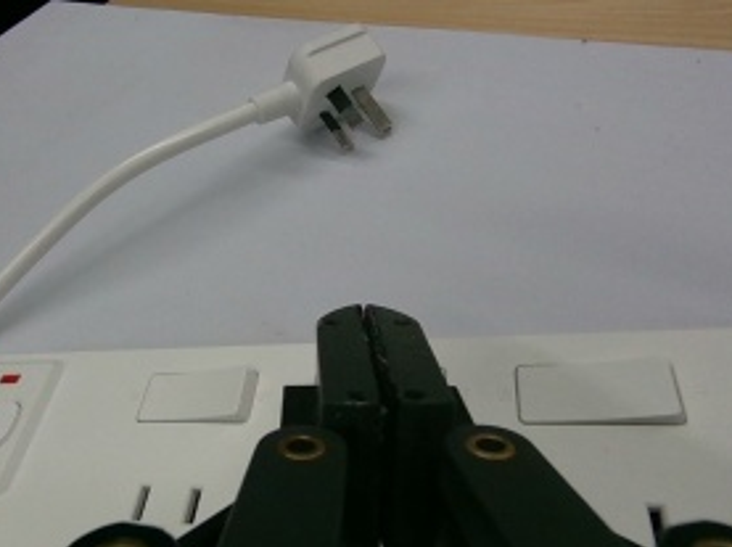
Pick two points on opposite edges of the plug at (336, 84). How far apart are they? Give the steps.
Real size ≈ 4.0 cm
Endpoints: (332, 34), (341, 147)
Size in the image = √((341 - 332)² + (147 - 34)²) = 113 px
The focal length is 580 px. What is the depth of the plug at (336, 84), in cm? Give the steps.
Distance = focal length · real size / size in the image = 580 · 4.0 / 113 = 20.5 cm
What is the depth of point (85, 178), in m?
0.266
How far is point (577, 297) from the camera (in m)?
0.157
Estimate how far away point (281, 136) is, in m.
0.245
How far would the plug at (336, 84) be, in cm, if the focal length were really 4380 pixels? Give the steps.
Distance = focal length · real size / size in the image = 4380 · 4.0 / 113 = 155.0 cm
